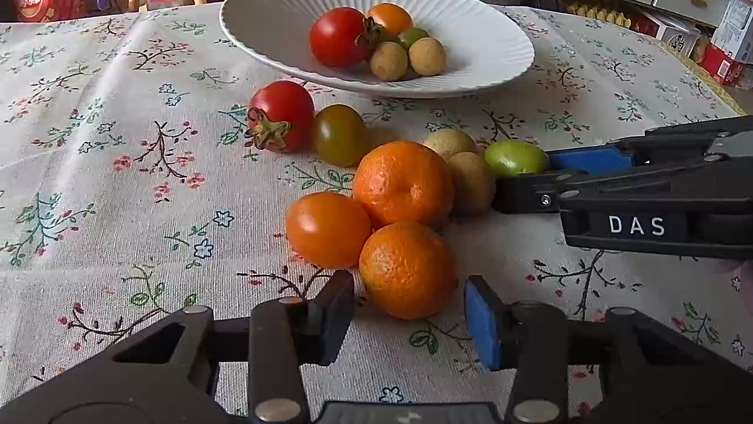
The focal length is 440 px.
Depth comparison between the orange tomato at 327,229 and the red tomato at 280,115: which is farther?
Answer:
red tomato
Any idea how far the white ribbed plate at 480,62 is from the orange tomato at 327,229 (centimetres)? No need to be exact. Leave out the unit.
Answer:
17
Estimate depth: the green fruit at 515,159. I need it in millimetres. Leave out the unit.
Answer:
202
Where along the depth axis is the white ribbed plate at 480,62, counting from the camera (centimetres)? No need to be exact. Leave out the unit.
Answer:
28
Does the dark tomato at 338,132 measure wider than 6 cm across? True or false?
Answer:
False.
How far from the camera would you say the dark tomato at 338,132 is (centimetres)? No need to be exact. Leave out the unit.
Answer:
21
